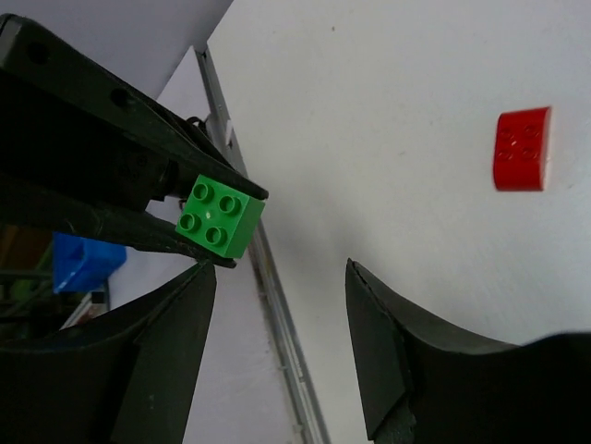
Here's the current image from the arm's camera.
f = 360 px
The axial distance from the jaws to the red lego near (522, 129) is 139 millimetres.
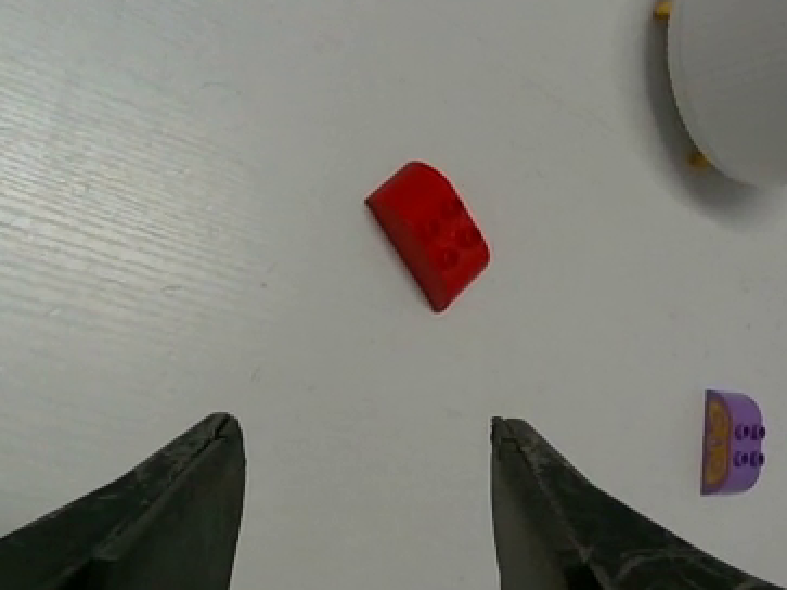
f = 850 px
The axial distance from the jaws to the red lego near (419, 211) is 197 millimetres.
